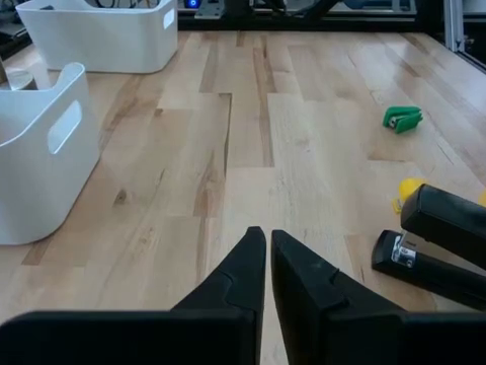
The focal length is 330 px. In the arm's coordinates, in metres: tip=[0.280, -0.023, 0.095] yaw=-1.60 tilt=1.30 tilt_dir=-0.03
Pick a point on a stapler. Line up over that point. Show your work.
Stapler: at (478, 252)
Where the gripper would land: below the picture
Error right in the picture: about 0.123 m
Error up in the picture: about 0.046 m
Picture right, in the arm's axes = (cos(yaw), sin(yaw)) = (cos(-1.60), sin(-1.60)) = (-0.029, -1.000)
Picture up, in the arm's axes = (-sin(yaw), cos(yaw)) = (1.000, -0.029)
Move = error right * picture right + error up * picture up = 0.123 * (-0.029, -1.000) + 0.046 * (1.000, -0.029) = (0.042, -0.124) m
Target = tip + move = (0.280, -0.023) + (0.042, -0.124) = (0.322, -0.147) m
Length of the move = sqrt(0.042^2 + (-0.124)^2) = 0.131 m
Already lined up (within 0.02 m)? 0.131 >= 0.02, so no
